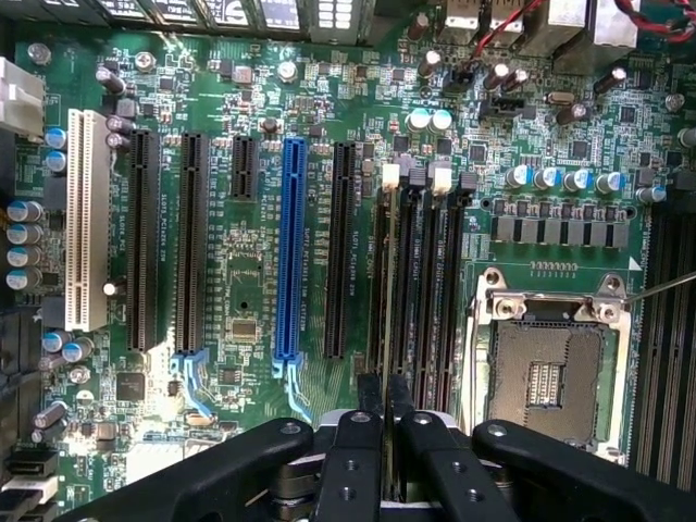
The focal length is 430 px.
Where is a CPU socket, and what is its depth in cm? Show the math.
Position in the image: (544, 375)
Opposite edges: (463, 355), (627, 368)
Apparent size = √((627 - 463)² + (368 - 355)²) = 165 px
Actual size ≈ 7.7 cm
Distance = focal length · actual size / apparent size = 430 · 7.7 / 165 = 20.1 cm
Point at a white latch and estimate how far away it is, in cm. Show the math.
Position in the image: (392, 174)
Opposite edges: (390, 163), (390, 191)
Apparent size = 191 - 163 = 28 px
Actual size ≈ 1.1 cm
Distance = focal length · actual size / apparent size = 430 · 1.1 / 28 = 16.9 cm
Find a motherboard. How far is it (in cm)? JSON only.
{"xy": [251, 282], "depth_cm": 18.3}
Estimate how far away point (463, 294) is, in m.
0.188
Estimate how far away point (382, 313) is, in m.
0.184
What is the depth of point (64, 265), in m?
0.177
